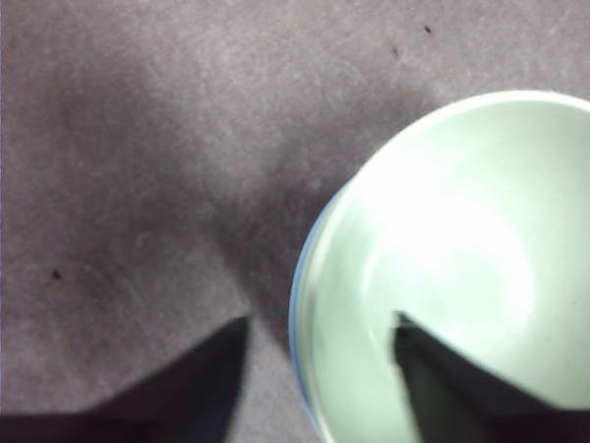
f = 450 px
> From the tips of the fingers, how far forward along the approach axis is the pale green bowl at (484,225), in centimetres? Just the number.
8.1
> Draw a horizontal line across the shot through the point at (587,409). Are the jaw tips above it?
yes
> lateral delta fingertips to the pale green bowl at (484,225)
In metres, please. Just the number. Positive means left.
-0.075
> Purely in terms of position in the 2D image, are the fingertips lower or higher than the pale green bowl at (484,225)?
lower
